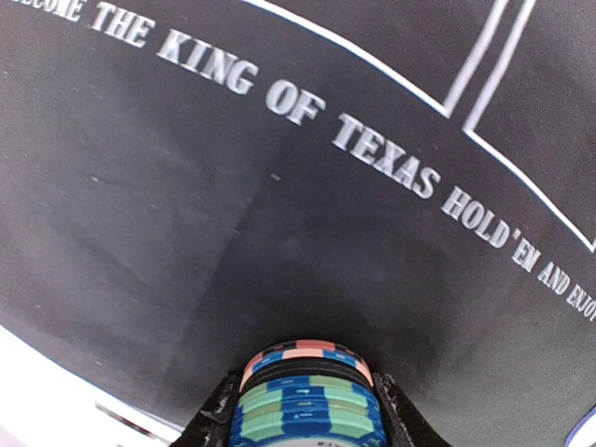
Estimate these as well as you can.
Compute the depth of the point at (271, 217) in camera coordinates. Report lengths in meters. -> ~0.071 m
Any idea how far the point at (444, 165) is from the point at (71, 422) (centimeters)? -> ~19.3 cm
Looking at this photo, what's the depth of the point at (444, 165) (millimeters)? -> ~69 mm
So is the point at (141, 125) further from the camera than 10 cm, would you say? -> no
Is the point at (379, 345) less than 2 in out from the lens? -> no
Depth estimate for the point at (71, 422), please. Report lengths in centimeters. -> ~10.7 cm
